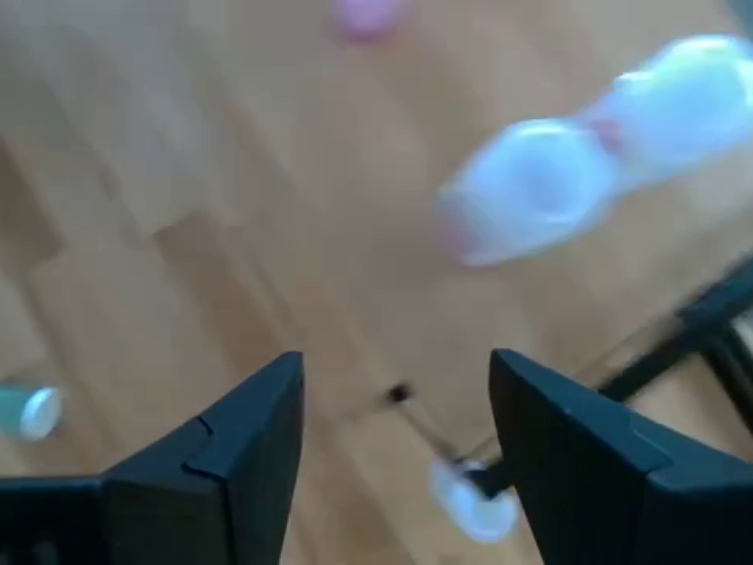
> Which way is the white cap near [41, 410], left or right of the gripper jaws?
left
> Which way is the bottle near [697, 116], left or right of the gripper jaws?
right
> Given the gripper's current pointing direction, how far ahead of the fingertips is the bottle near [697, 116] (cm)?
roughly 5.7 centimetres
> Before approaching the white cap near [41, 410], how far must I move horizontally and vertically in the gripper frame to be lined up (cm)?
left by 19.1 centimetres; down by 11.3 centimetres
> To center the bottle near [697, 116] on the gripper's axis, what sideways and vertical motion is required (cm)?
right by 8.7 centimetres; up by 5.0 centimetres
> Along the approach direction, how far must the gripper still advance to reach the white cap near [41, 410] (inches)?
roughly 5.8 inches
